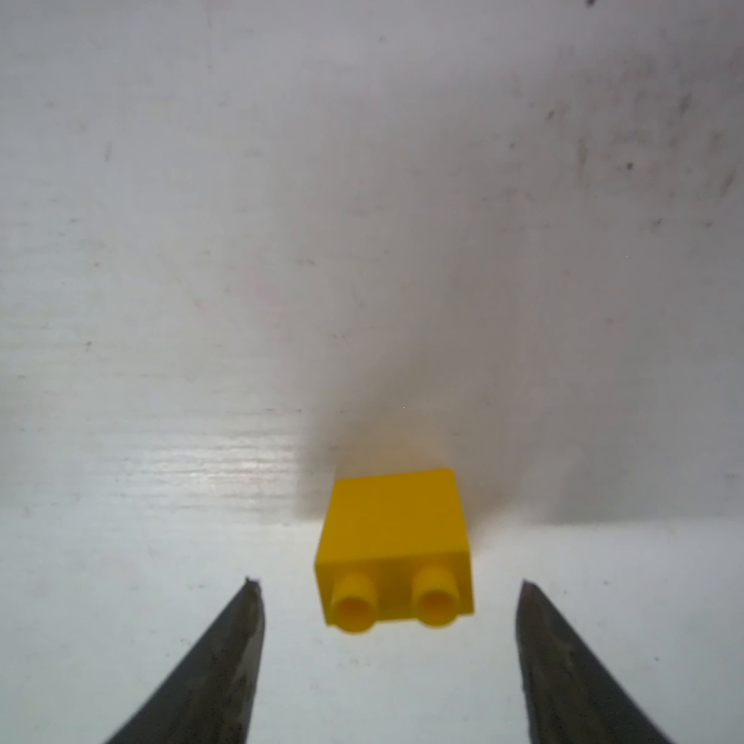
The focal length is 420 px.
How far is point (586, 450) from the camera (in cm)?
11.0
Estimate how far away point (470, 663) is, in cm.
13.3
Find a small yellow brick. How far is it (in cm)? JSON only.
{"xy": [393, 515], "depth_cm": 9.6}
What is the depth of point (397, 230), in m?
0.093
